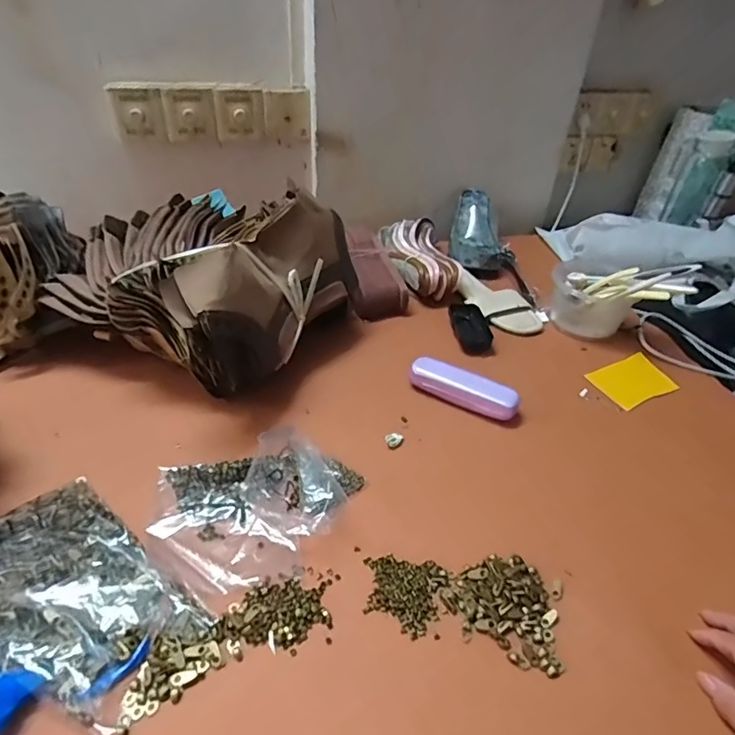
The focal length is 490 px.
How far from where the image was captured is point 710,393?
0.666m

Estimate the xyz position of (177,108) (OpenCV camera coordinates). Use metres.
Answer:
(-0.321, -0.439, 0.837)

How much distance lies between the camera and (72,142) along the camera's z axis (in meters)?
0.852

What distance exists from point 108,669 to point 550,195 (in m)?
1.070

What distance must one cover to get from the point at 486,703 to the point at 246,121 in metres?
0.903

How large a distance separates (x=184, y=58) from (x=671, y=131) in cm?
91.7

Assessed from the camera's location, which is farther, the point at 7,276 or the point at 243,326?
the point at 7,276

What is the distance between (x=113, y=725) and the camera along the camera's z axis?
34.4 cm

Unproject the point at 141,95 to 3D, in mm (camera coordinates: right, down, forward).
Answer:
(-370, -445, 807)

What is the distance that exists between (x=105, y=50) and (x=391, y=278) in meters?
0.594

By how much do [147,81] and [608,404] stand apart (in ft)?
2.930

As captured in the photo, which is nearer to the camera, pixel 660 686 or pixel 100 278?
pixel 660 686

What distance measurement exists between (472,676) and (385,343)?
456 mm

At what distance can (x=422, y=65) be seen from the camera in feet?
2.907

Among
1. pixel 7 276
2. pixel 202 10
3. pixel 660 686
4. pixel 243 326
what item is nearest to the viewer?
pixel 660 686

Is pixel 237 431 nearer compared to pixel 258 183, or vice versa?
pixel 237 431

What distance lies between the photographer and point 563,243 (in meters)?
0.933

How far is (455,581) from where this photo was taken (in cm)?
44.9

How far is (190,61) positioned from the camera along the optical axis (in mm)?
848

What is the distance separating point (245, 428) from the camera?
0.587m

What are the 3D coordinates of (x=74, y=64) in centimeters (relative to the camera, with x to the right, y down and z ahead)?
(-47.2, -48.8, 79.4)

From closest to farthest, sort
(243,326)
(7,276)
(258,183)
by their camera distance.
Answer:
(243,326) < (7,276) < (258,183)

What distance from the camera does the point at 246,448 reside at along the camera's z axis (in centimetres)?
56.3
